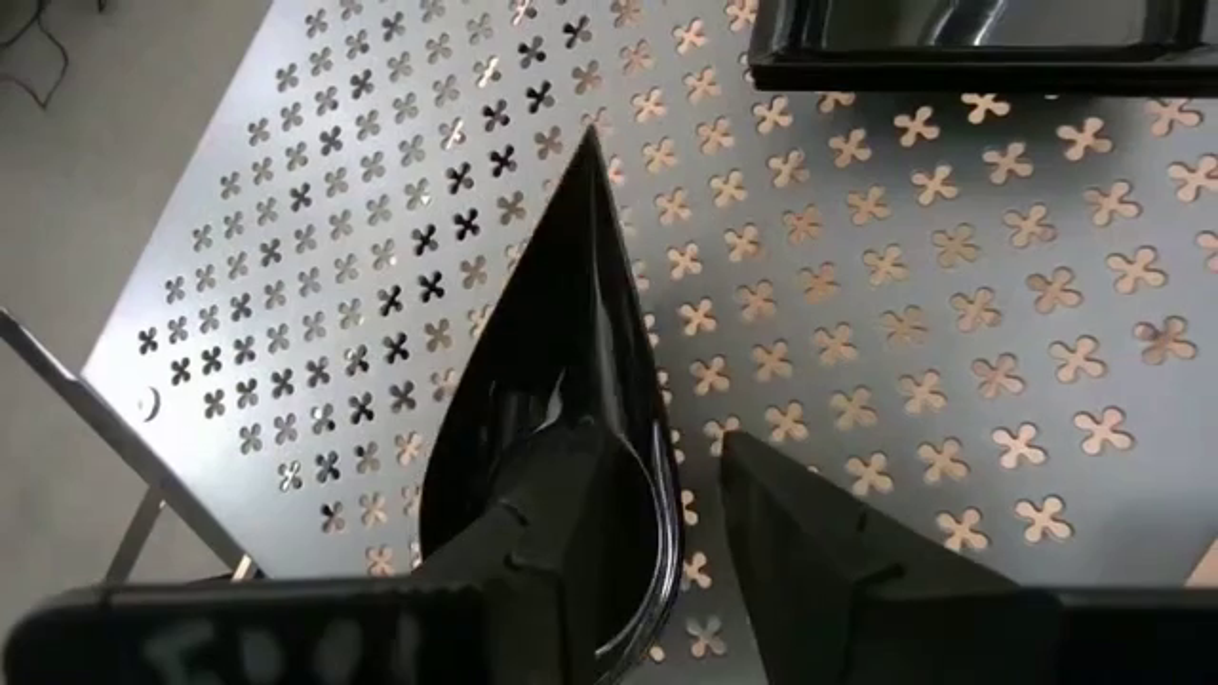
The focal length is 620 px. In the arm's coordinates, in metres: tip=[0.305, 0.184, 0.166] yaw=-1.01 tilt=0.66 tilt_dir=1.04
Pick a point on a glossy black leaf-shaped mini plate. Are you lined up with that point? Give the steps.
Glossy black leaf-shaped mini plate: at (562, 400)
Where the gripper would land if it went straight down: (691, 460)
Gap right in the picture ≈ -0.018 m
Gap up in the picture ≈ 0.010 m
Picture right, in the arm's axes = (cos(yaw), sin(yaw)) = (cos(-1.01), sin(-1.01)) = (0.532, -0.847)
Picture up, in the arm's axes = (-sin(yaw), cos(yaw)) = (0.847, 0.532)
Move = gap right × picture right + gap up × picture up = -0.018 × (0.532, -0.847) + 0.010 × (0.847, 0.532) = (-0.001, 0.021) m
Goal = tip + move = (0.305, 0.184) + (-0.001, 0.021) = (0.304, 0.205) m
Length of the move = √((-0.001)² + 0.021²) = 0.021 m
Lined up (within 0.02 m)? 0.021 ≥ 0.02, so no
